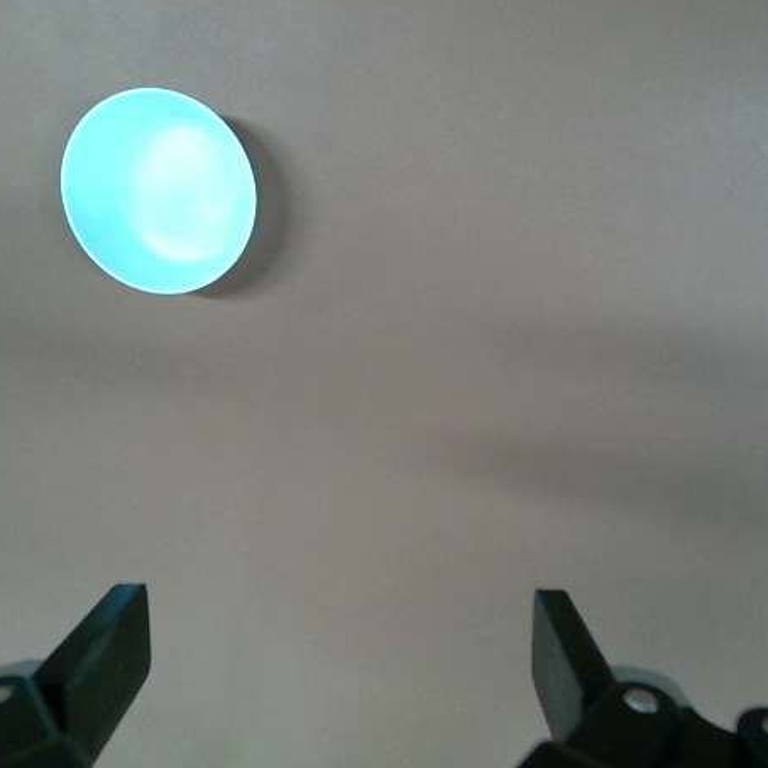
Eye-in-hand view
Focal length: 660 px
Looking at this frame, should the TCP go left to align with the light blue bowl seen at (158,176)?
Yes
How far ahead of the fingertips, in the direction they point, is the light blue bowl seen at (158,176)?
28.3 cm
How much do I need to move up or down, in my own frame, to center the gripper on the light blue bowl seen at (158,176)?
15.1 cm up
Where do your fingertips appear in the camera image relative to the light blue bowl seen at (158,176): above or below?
Below
